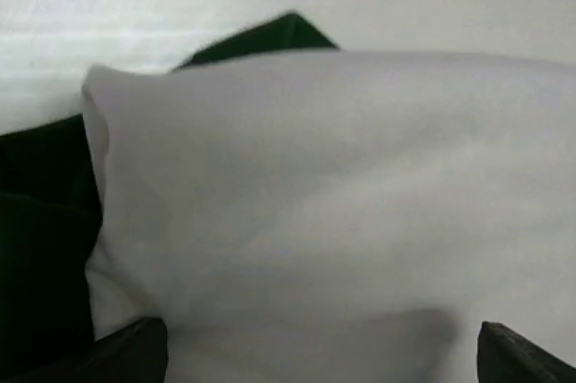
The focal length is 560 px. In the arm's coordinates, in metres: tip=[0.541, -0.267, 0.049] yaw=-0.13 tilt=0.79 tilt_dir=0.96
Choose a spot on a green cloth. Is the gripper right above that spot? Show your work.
Green cloth: at (32, 179)
Where the gripper would land: (308, 327)
Offset right in the picture: about -0.065 m
Offset up in the picture: about 0.042 m
Picture right, in the arm's axes = (cos(yaw), sin(yaw)) = (cos(-0.13), sin(-0.13)) = (0.992, -0.130)
Picture up, in the arm's axes = (-sin(yaw), cos(yaw)) = (0.130, 0.992)
Move = offset right * picture right + offset up * picture up = -0.065 * (0.992, -0.130) + 0.042 * (0.130, 0.992) = (-0.059, 0.050) m
Target = tip + move = (0.541, -0.267) + (-0.059, 0.050) = (0.482, -0.217) m
Distance to move = sqrt((-0.059)^2 + 0.050^2) = 0.077 m
Lined up (within 0.02 m)? 0.077 >= 0.02, so no
